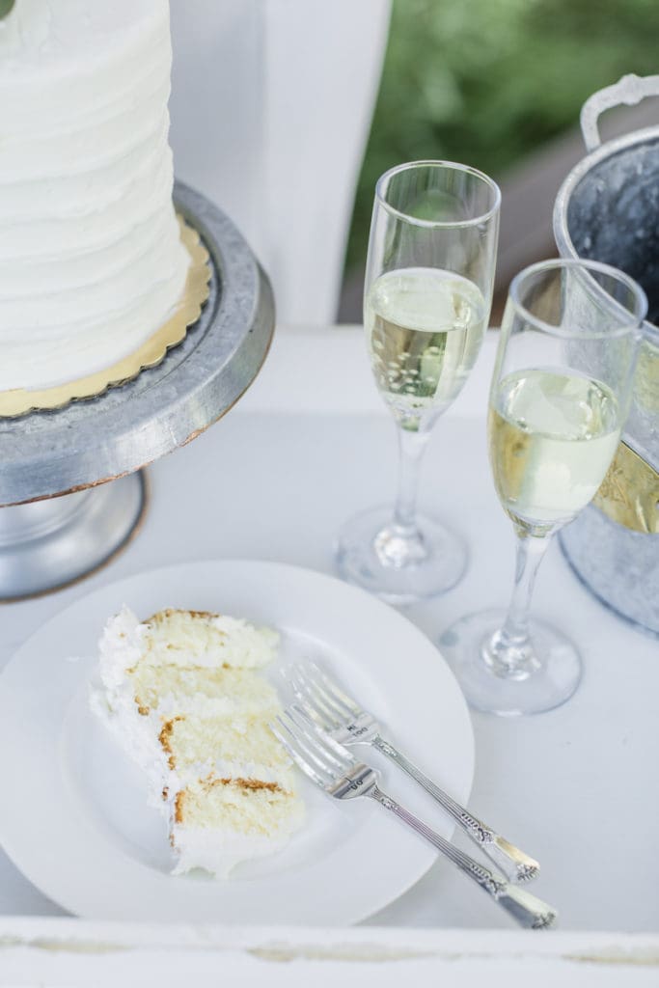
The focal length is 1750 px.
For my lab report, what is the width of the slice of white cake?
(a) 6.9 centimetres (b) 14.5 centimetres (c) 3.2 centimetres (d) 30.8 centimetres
(a)
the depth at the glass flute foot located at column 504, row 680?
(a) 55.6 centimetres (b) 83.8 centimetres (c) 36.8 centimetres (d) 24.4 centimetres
(b)
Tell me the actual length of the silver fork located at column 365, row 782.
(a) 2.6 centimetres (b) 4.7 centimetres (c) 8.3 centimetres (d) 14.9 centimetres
(d)
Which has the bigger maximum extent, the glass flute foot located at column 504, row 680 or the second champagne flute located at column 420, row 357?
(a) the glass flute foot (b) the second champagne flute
(b)
